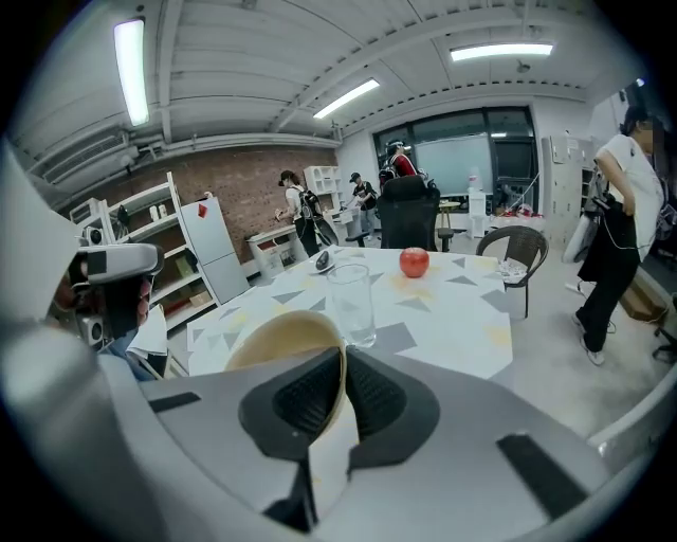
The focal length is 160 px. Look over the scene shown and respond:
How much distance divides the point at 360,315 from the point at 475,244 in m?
3.034

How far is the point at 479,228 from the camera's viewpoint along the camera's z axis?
2.349 m

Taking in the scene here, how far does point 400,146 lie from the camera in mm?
1610

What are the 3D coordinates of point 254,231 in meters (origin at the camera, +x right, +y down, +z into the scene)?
(-1.725, -0.727, 2.832)

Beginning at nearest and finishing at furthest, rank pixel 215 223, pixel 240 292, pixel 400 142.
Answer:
pixel 400 142 < pixel 215 223 < pixel 240 292

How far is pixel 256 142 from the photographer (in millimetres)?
2287

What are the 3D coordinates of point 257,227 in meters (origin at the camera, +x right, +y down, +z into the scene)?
(-1.681, -0.817, 2.867)

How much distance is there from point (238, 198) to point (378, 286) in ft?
10.439

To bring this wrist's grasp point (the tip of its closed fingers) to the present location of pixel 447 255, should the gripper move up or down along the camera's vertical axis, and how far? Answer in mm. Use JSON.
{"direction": "up", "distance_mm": 96}

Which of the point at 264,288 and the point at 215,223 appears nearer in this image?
the point at 264,288

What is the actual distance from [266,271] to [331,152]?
3.577m

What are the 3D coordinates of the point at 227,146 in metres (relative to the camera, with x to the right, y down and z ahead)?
(-1.973, -2.089, 1.984)

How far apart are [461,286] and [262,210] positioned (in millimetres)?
3383

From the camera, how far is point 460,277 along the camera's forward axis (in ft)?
1.144

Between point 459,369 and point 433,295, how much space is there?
17.7cm

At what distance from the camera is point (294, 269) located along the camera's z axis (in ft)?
2.105

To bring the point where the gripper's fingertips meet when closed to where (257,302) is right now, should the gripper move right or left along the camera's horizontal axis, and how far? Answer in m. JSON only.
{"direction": "left", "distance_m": 0.256}

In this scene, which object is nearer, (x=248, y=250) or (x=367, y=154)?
(x=248, y=250)

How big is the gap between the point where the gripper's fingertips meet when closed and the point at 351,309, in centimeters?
11.0

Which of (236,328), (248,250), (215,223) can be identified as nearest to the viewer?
(236,328)

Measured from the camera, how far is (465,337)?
20.6 centimetres

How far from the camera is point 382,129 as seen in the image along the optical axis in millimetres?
3089

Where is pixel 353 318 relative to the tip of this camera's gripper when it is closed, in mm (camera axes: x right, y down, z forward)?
(22, 17, 115)

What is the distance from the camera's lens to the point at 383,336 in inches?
10.09

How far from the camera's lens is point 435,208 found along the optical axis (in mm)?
1034

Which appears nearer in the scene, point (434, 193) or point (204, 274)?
point (434, 193)

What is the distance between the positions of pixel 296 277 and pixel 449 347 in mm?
495
